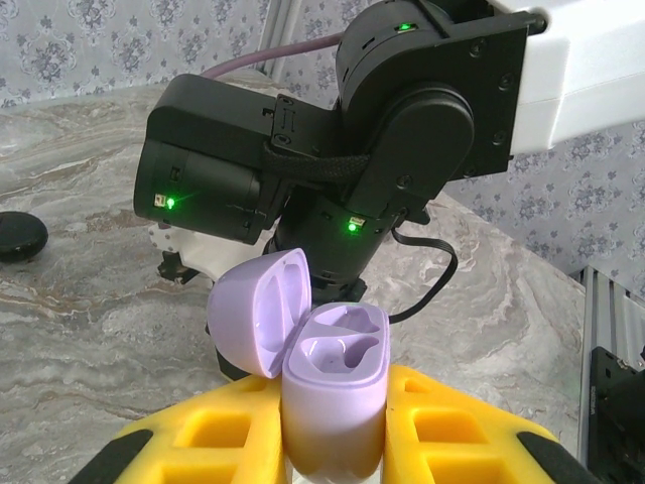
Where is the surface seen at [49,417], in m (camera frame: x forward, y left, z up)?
(0.258, 0.183, -0.116)

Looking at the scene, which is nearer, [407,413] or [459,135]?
[407,413]

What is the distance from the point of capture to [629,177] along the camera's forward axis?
23.78 inches

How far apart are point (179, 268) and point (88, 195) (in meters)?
0.205

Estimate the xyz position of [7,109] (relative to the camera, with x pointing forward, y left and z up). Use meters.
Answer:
(0.448, 0.367, 0.153)

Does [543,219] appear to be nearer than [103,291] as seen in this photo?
No

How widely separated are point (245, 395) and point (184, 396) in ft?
0.845

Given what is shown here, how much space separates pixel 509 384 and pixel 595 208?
0.392 meters

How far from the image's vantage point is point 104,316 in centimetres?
31.9

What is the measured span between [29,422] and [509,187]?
71.7 centimetres

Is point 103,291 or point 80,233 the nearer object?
point 103,291

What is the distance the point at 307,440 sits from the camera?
7.1 cm

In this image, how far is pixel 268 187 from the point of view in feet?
0.592

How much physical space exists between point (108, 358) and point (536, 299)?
531 millimetres

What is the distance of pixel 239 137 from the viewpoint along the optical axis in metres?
0.168

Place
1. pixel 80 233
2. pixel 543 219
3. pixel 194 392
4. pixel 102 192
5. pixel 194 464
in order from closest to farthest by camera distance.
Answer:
1. pixel 194 464
2. pixel 194 392
3. pixel 80 233
4. pixel 102 192
5. pixel 543 219

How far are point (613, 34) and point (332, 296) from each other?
0.550ft

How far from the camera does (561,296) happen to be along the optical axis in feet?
1.917

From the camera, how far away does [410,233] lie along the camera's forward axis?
55.9 cm

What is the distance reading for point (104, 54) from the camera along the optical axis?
21.22 inches

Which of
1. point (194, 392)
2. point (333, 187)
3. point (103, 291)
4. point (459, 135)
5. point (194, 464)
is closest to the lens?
point (194, 464)

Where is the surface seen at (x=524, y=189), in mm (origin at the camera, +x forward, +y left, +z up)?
(690, -346, 94)

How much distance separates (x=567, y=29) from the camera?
0.135 meters
